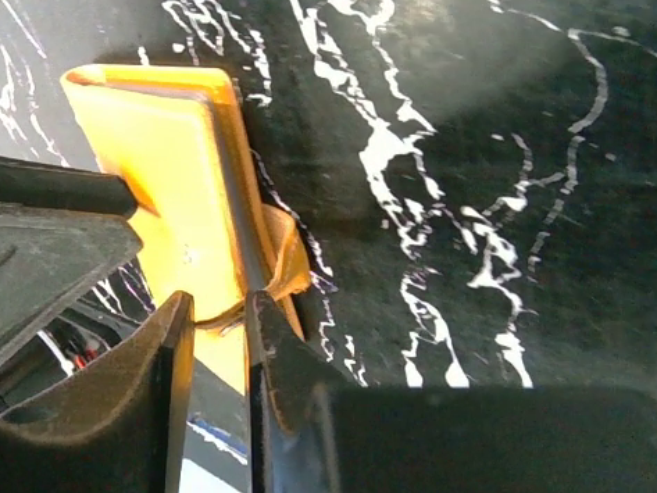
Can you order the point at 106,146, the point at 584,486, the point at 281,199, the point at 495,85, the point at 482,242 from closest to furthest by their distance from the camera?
the point at 584,486 < the point at 495,85 < the point at 482,242 < the point at 281,199 < the point at 106,146

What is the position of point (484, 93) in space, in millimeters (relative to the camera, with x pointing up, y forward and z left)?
(29, 117, -29)

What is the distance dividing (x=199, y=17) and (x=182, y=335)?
0.084 meters

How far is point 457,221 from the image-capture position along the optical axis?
0.140 m

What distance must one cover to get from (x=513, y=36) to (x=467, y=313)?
0.233 feet

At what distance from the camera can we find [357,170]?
0.488 feet

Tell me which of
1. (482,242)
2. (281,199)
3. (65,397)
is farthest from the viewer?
(281,199)

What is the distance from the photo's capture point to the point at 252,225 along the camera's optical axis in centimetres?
16.7

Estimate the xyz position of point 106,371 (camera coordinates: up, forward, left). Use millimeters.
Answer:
(-19, 89, 34)

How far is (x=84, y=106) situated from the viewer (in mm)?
186

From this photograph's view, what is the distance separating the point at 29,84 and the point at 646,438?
0.821 ft

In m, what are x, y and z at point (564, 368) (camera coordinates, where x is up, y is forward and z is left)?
(-0.028, 0.147, -0.054)

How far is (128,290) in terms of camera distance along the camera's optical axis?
296mm

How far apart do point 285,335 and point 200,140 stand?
0.064m

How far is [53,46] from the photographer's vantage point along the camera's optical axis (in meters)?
0.201

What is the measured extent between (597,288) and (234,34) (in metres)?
0.100

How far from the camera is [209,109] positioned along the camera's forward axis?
142 mm

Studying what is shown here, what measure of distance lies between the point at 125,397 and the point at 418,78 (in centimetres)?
8.4

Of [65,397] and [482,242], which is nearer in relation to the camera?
[65,397]

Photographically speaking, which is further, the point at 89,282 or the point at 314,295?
the point at 314,295

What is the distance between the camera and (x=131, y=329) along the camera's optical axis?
327mm

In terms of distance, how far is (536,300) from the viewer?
140 millimetres

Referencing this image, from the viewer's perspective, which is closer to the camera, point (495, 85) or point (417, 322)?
point (495, 85)
